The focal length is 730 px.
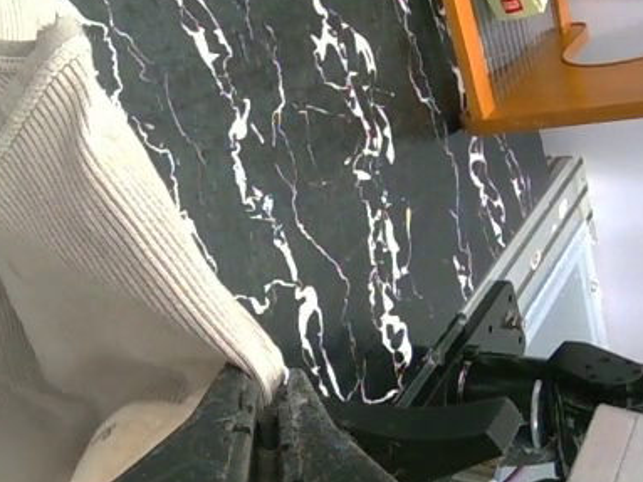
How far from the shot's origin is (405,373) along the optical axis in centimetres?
45.8

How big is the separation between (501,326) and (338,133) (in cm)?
23.4

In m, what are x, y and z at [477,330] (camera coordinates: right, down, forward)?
(0.111, 0.064, 0.525)

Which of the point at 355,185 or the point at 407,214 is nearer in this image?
the point at 355,185

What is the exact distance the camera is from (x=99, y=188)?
0.15 meters

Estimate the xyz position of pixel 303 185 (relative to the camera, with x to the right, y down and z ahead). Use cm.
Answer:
(-1.0, -2.8, 37.8)

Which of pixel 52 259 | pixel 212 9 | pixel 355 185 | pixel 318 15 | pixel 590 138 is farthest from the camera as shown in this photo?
pixel 590 138

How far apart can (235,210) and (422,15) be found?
215 millimetres

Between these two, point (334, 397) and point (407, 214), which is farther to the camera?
point (407, 214)

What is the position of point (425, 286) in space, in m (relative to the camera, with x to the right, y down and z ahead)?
(0.067, 0.030, 0.479)

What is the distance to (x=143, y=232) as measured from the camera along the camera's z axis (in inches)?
5.87

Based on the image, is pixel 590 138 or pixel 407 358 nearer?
pixel 407 358

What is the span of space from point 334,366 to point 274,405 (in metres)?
0.28

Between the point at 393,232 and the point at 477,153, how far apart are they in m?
0.13

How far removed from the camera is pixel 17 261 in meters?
0.16

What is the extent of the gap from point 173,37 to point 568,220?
0.48m

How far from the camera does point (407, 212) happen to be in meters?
0.46

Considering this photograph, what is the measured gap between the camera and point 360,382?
419 mm

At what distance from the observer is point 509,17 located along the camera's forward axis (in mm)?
503

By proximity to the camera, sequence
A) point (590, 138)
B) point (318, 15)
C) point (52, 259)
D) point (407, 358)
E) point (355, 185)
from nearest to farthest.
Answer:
point (52, 259)
point (318, 15)
point (355, 185)
point (407, 358)
point (590, 138)

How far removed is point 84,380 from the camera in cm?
17.5

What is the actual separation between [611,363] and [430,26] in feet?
0.79

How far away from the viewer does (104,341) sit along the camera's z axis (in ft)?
0.55
